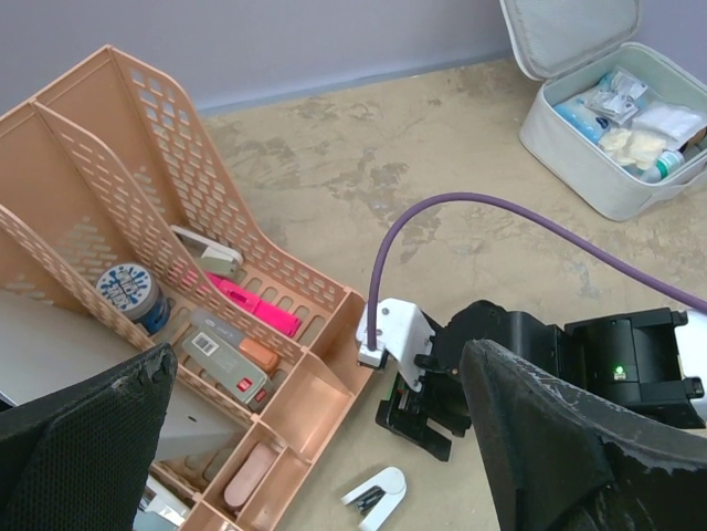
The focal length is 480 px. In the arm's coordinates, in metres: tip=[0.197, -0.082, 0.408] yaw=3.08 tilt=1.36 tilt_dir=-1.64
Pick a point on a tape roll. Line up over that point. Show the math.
Tape roll: at (129, 290)
Going straight down, the gripper lands at: (321, 487)
Offset right in the picture ≈ -0.212 m
Offset up in the picture ≈ 0.181 m
Picture right, in the arm's axes = (cos(yaw), sin(yaw)) = (cos(3.08), sin(3.08)) = (-0.998, 0.062)
Picture up, in the arm's axes = (-sin(yaw), cos(yaw)) = (-0.062, -0.998)
Move = offset right · picture right + offset up · picture up = -0.212 · (-0.998, 0.062) + 0.181 · (-0.062, -0.998) = (0.200, -0.194) m
Goal = tip + move = (0.197, -0.082) + (0.200, -0.194) = (0.397, -0.276) m
Distance to move = √(0.200² + (-0.194)²) = 0.279 m
Lined up to begin with (within 0.02 m)? 0.279 ≥ 0.02, so no
